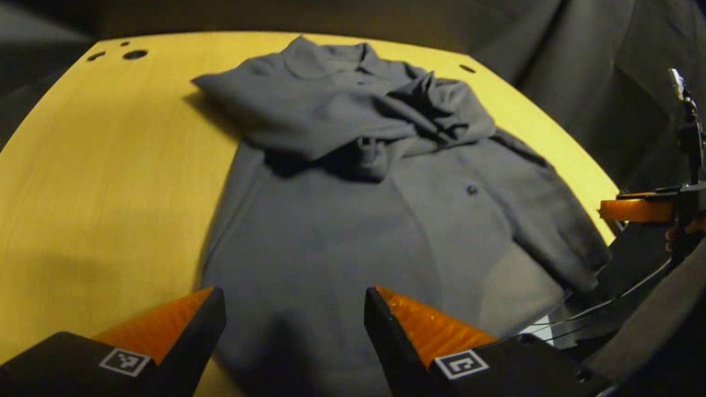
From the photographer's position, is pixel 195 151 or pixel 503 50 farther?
pixel 503 50

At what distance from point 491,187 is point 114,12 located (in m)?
0.78

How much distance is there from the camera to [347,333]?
190 millimetres

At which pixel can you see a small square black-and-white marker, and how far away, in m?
(461, 364), 0.074 m

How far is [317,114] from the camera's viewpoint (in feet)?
0.92

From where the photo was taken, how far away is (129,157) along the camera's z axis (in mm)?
242

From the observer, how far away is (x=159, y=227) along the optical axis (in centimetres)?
20.6

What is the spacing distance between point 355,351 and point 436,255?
115mm

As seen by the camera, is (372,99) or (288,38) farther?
(288,38)

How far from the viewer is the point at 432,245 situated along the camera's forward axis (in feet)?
0.84

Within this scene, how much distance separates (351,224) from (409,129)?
141 mm

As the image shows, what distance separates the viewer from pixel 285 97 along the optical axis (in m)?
0.30

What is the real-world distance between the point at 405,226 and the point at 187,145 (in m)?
0.24

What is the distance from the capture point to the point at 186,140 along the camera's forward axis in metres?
0.28

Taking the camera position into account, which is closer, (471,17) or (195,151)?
(195,151)

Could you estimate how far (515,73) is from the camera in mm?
840

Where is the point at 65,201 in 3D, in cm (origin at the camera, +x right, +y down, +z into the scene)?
(-26.6, 1.5, 18.1)

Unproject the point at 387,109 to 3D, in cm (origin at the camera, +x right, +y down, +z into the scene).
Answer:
(4.2, -11.3, 32.1)
